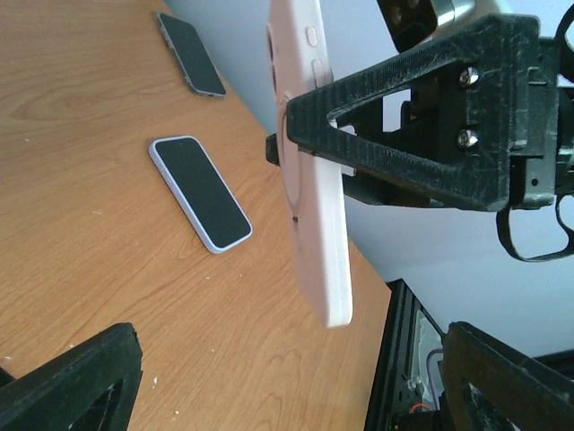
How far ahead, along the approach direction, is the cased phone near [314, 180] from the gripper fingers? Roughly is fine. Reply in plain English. The axial distance from the jaws to the cased phone near [314, 180] is 5 cm.
